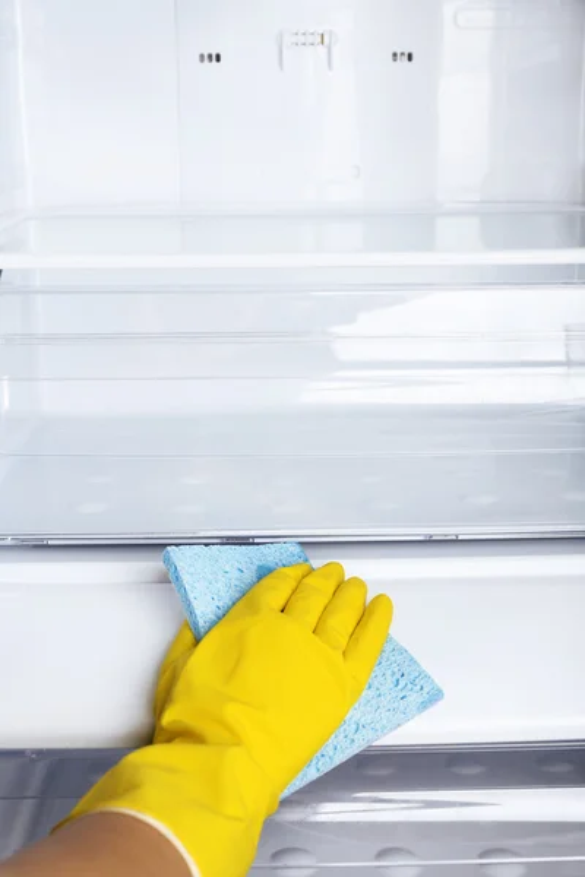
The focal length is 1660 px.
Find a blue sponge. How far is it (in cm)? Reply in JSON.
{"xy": [234, 579], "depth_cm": 111.9}
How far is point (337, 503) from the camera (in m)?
1.35
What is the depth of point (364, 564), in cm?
116.6
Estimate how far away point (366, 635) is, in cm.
106.0
